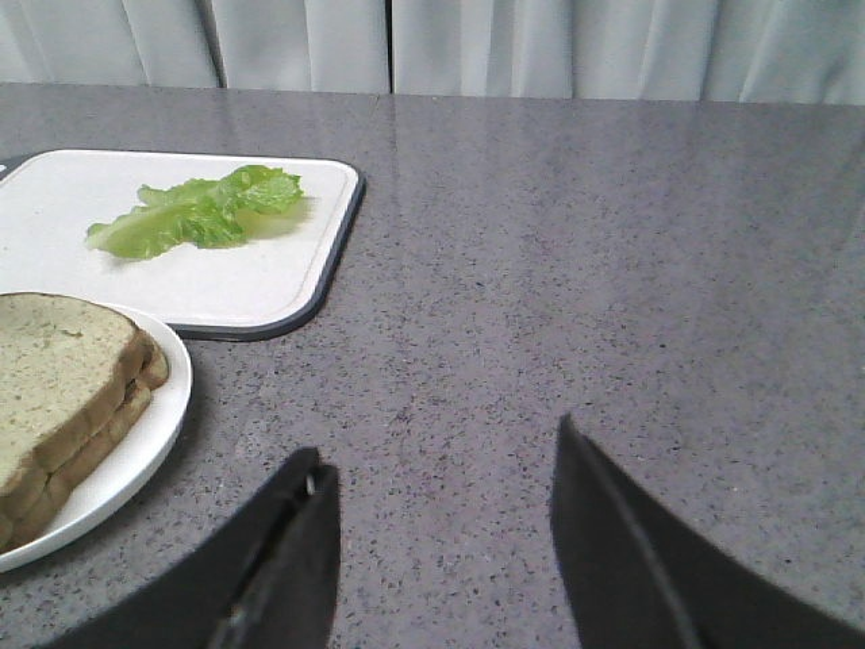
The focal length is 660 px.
Input: Gripper needs to go left or right to reach the lettuce? Reply in plain English.
Output: For the lettuce, it's left.
Input: my fingertips and the plate near (137, 459), less than 5 inches apart? Reply YES or NO.
Output: NO
Input: how much to nudge the hand left or right for the top bread
Reply in plain English.
Output: Best guess: 7.0 inches left.
Input: how far ahead of the gripper tips is the top bread along its axis
Reply in plain English.
Output: Roughly 8.1 inches ahead of the tips.
Input: What's the distance to the lettuce from the camera position? Reply in plain English.
Output: It's roughly 19.6 inches from the lens.
